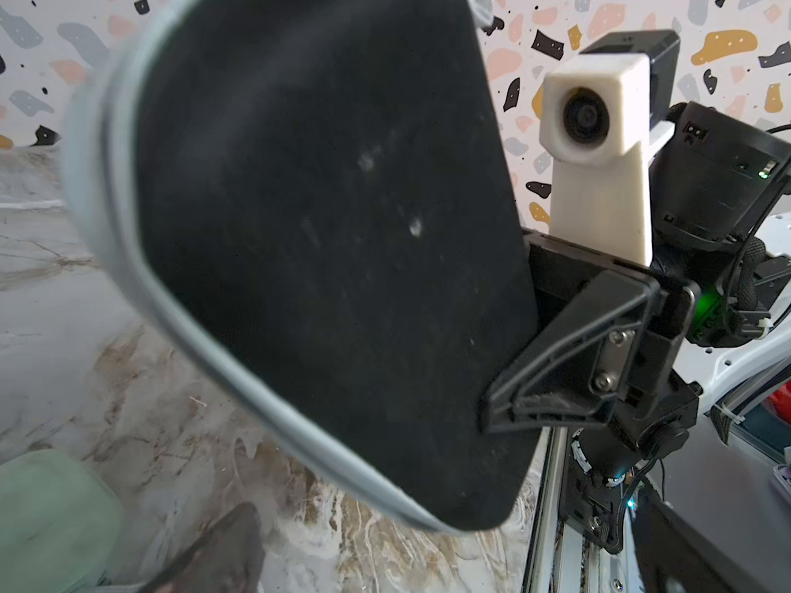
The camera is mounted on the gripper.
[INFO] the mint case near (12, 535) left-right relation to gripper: Left
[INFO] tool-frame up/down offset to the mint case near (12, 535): Down: 9 cm
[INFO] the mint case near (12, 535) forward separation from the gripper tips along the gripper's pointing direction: 5 cm
